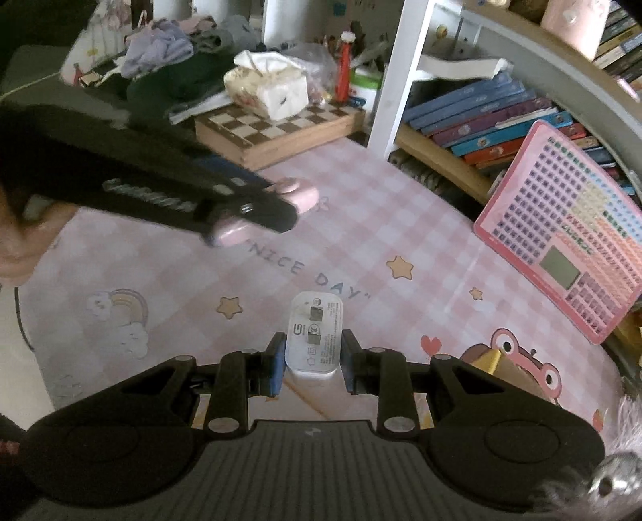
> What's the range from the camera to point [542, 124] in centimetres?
About 30.0 cm.
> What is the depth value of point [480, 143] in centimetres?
About 42.4 cm.
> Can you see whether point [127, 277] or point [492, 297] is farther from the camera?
Point [492, 297].
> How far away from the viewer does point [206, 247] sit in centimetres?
About 32.8 cm.
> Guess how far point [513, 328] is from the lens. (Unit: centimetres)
About 31.6 cm.
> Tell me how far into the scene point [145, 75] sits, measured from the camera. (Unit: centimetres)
About 46.0 cm.
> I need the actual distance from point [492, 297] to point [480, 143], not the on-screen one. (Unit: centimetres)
About 27.0 cm.
